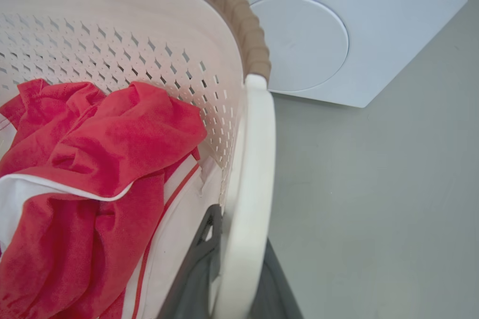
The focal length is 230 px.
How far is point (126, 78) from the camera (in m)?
0.194
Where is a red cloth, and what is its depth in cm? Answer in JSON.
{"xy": [95, 143], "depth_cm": 16.7}
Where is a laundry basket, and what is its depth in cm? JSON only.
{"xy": [182, 45], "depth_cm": 15.0}
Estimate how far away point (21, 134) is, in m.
0.217
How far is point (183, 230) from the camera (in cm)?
21.0
